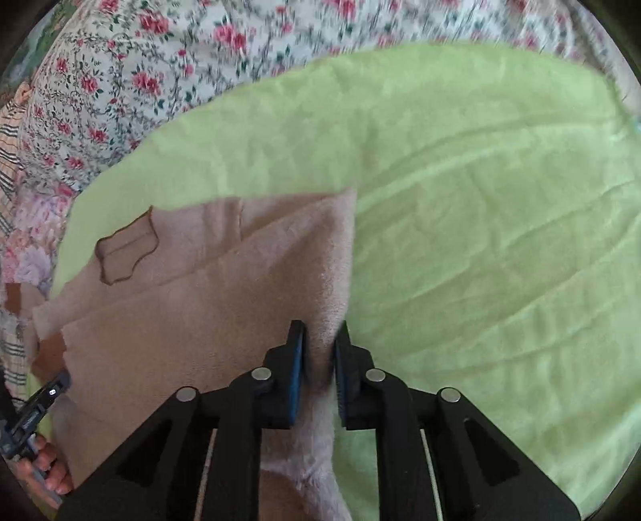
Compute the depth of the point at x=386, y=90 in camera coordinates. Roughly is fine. 181 millimetres
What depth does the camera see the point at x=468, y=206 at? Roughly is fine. 129 millimetres
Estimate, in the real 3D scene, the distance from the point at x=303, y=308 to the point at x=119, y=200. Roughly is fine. 352 millimetres
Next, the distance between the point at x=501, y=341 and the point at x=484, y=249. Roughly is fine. 52 millimetres
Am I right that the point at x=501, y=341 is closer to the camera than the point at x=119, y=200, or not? yes
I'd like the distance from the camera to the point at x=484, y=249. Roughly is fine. 117 millimetres
